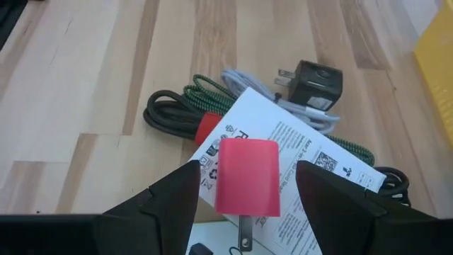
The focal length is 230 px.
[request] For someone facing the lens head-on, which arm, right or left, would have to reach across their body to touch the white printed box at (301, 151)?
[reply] right
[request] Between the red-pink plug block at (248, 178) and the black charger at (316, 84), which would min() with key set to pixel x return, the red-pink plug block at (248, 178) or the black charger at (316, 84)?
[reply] the red-pink plug block
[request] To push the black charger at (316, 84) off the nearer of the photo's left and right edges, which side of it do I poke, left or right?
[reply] left
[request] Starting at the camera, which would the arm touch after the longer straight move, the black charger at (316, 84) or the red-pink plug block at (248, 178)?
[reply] the black charger
